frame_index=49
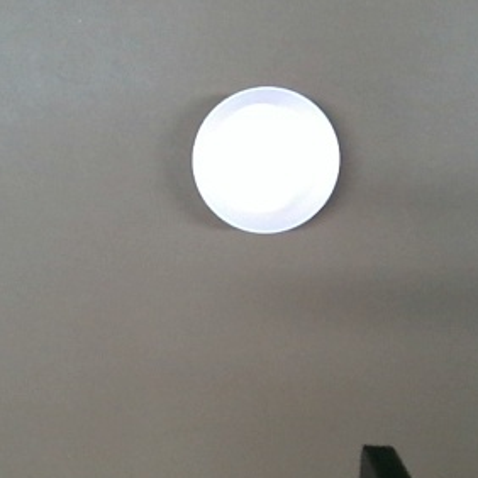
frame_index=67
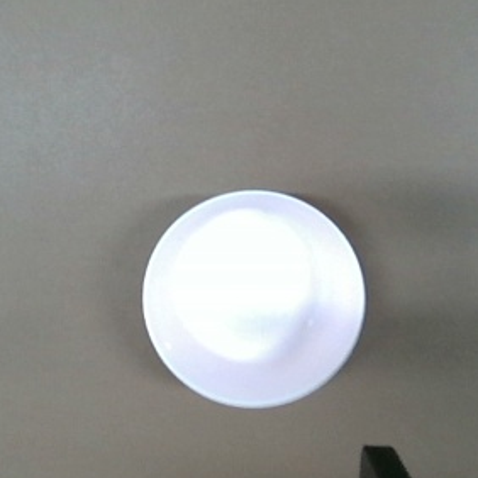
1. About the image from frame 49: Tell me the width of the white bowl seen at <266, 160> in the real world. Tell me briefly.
The physical width of the white bowl seen at <266, 160> comes out to 4.9 in.
